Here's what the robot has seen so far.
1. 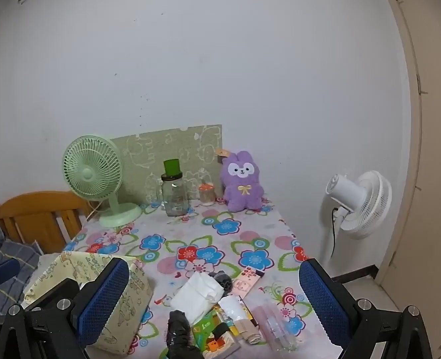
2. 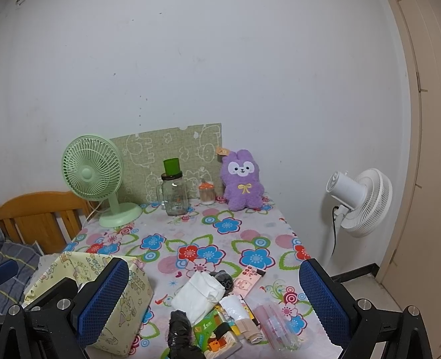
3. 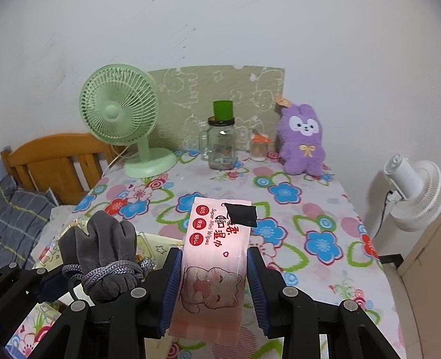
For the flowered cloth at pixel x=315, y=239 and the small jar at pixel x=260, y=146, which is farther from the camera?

The small jar.

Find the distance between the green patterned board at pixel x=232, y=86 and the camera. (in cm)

58.4 cm.

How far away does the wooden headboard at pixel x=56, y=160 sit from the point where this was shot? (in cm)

71.2 cm.

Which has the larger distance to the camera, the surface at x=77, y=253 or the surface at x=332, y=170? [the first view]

The surface at x=332, y=170.

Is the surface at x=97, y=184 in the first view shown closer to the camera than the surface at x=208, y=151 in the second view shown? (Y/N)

Y.

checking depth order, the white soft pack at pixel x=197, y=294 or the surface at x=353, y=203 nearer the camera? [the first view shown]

The white soft pack at pixel x=197, y=294.

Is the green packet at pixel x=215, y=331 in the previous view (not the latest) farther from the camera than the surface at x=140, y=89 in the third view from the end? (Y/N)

N.

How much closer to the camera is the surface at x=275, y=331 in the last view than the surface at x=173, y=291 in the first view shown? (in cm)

29.6 cm.

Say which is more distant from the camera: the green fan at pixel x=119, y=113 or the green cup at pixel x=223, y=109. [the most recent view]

The green cup.

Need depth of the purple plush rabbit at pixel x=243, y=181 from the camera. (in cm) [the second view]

67.8 cm.

